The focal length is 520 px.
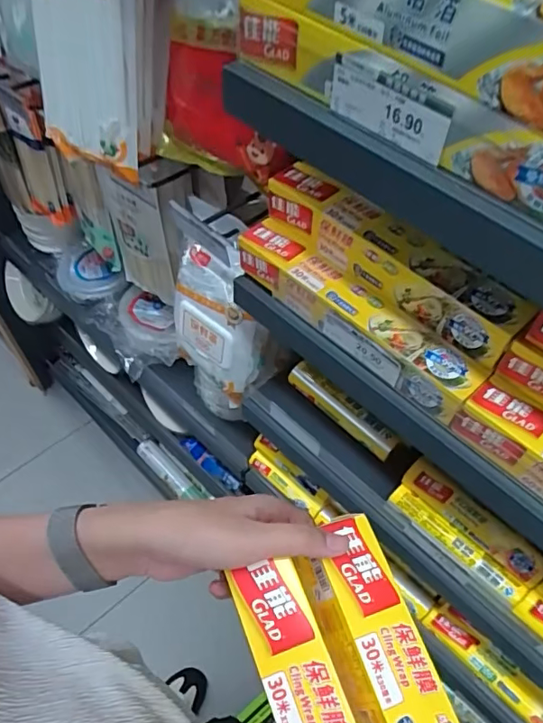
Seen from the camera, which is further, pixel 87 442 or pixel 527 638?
pixel 87 442

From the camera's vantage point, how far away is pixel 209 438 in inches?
43.18

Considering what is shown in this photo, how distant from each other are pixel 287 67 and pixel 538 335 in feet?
0.992

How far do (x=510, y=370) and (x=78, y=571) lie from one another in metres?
0.409

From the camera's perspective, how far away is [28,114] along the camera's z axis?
0.929 meters

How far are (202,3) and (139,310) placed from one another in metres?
0.646

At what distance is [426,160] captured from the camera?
1.308 feet

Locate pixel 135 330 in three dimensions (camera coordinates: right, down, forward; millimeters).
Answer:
(-287, -55, 1125)

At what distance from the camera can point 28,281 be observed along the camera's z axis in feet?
4.747

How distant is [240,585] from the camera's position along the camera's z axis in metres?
0.336

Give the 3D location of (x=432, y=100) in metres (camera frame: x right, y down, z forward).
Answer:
(0.105, -0.165, 0.376)

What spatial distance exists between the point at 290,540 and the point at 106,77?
0.648 meters

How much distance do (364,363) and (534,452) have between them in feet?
0.619

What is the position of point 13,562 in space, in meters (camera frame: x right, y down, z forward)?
(-0.185, 0.145, 0.352)

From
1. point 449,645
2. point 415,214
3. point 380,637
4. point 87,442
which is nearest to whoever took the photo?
point 380,637

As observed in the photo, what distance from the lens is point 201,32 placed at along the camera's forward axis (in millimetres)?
609

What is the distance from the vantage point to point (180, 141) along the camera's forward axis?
2.394ft

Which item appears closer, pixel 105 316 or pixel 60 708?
pixel 60 708

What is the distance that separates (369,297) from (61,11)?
481 millimetres

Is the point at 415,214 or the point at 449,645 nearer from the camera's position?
the point at 415,214

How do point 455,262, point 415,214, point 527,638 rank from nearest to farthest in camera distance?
point 415,214
point 455,262
point 527,638

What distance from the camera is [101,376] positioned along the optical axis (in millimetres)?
1524

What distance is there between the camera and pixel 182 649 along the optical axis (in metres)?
1.211
